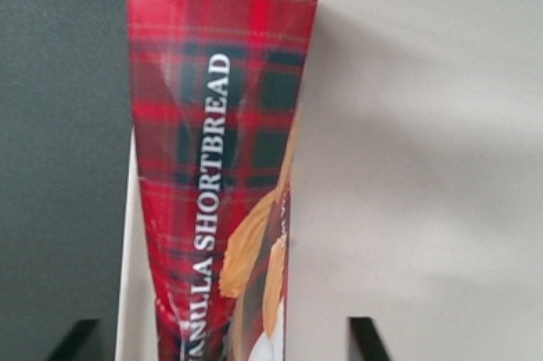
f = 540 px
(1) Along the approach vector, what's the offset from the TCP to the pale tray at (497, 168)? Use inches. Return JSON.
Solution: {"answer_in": 2.6}
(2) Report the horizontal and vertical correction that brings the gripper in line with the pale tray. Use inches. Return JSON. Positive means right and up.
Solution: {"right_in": 4.4, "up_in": 1.5}
